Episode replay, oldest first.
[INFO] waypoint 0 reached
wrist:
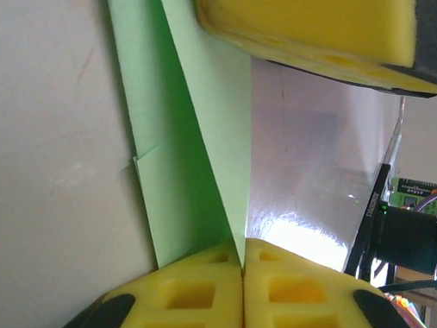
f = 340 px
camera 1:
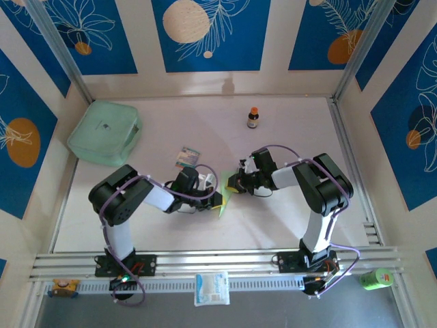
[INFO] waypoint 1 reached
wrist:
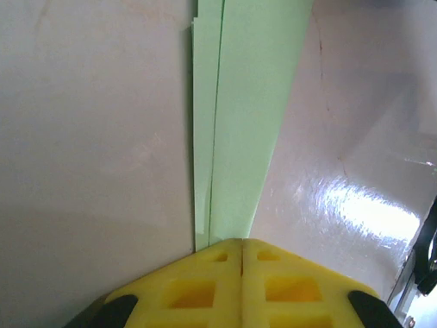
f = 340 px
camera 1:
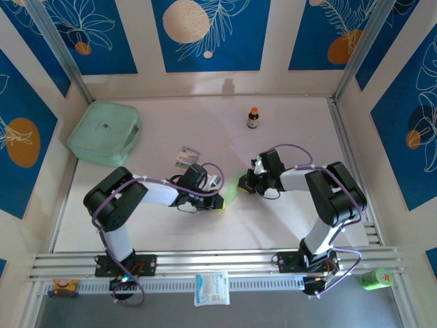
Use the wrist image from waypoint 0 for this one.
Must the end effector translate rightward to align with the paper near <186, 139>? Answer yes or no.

no

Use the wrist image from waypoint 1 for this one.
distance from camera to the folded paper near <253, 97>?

0.090 m

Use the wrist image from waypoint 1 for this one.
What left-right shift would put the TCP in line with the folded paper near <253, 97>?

right 0.003 m

